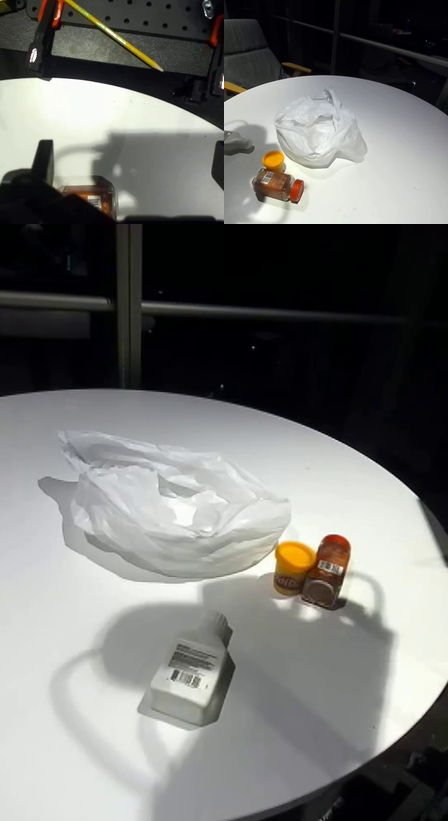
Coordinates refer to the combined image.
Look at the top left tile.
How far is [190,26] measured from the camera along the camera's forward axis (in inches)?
15.13

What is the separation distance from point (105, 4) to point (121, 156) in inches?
8.56

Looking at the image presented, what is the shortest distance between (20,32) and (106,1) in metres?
0.125

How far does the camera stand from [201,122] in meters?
0.446

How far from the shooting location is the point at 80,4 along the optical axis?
15.27 inches

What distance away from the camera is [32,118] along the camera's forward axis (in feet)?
1.468

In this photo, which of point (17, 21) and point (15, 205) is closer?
point (15, 205)

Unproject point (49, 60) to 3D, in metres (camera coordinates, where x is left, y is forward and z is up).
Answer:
(0.087, 0.403, 0.071)

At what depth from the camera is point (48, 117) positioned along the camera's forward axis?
1.467 feet

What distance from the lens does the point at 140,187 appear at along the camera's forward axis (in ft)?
1.492

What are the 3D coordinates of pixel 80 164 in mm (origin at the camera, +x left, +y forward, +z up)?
(48, 453, -80)

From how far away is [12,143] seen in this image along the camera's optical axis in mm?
451

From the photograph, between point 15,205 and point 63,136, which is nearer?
point 15,205

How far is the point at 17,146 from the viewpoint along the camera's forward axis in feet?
1.480

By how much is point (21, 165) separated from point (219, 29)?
0.335 metres

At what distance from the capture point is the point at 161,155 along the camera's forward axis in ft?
1.481

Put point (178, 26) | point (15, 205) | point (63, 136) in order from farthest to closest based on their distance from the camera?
point (63, 136)
point (178, 26)
point (15, 205)

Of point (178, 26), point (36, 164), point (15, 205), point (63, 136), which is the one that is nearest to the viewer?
point (15, 205)

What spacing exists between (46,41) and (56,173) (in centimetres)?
20.1

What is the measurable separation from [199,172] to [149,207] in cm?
9.0

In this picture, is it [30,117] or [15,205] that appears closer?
[15,205]

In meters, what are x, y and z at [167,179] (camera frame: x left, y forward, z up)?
(-0.080, 0.454, -0.100)

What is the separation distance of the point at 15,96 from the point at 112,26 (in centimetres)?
18.0
